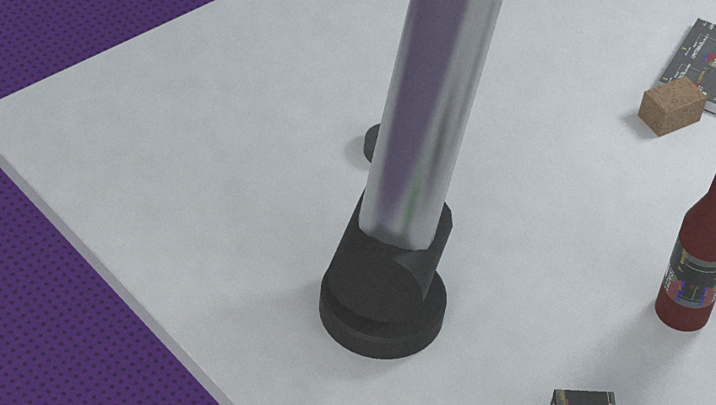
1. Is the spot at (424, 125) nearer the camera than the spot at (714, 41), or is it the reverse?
spot at (424, 125)
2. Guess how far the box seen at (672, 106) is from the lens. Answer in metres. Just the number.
1.96
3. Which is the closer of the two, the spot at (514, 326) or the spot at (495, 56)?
spot at (514, 326)
